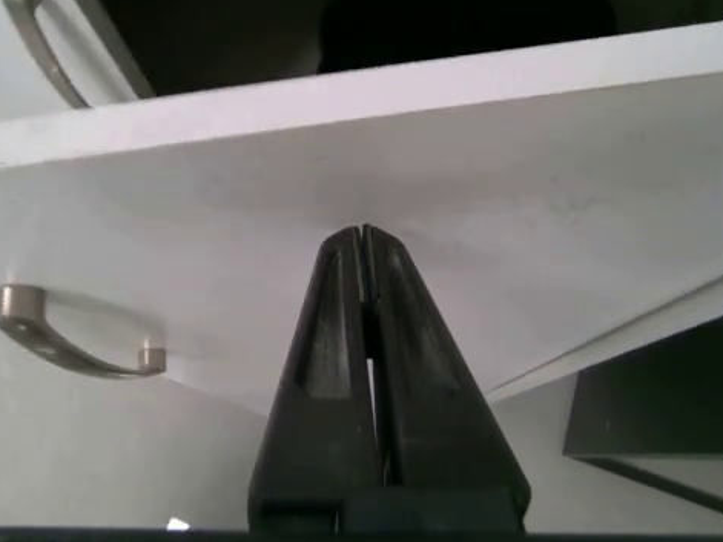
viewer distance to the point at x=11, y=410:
944 millimetres
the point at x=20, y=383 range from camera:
958 millimetres
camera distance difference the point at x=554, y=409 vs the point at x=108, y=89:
666 millimetres
